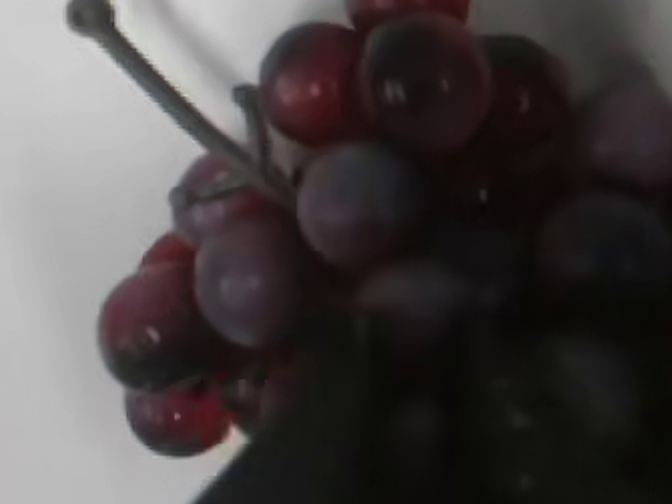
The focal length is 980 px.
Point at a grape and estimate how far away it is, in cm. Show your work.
Position in the image: (434, 135)
Edge pixels: (425, 15), (425, 153)
Span in the image = 153 - 15 = 138 px
True span ≈ 1.7 cm
Distance from the camera = focal length × true span / span in the image = 980 × 1.7 / 138 = 12.1 cm
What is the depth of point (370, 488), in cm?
8.7
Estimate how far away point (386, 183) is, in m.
0.12
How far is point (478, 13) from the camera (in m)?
0.14
